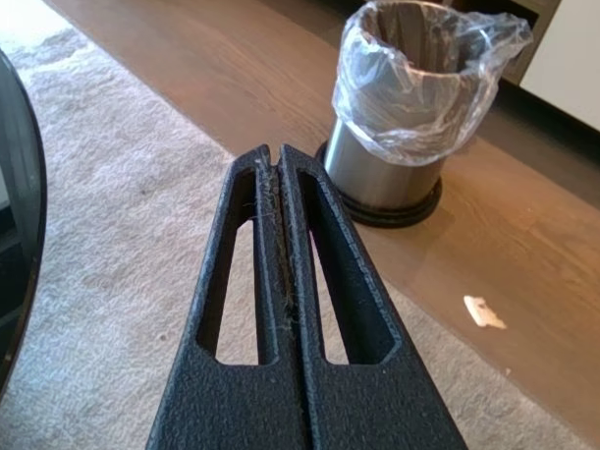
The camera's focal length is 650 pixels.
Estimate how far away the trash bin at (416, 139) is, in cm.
103.0
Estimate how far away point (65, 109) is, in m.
1.233
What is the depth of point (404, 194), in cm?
105.5
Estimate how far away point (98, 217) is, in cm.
105.6
